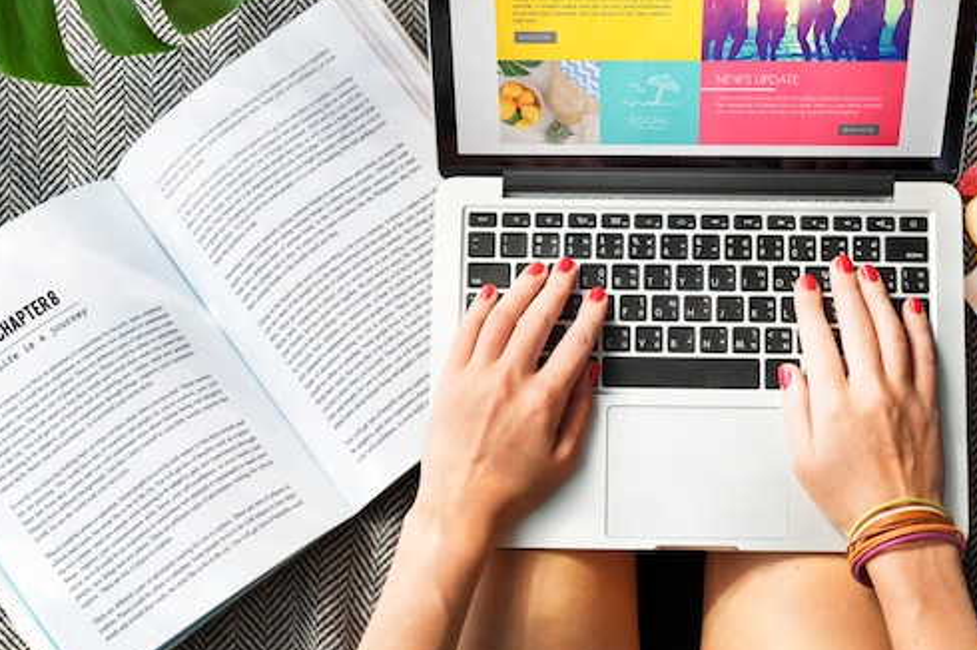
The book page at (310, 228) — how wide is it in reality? about 0.162 meters
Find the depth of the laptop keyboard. about 1.089 meters
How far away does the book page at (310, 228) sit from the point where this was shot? about 1.147 meters
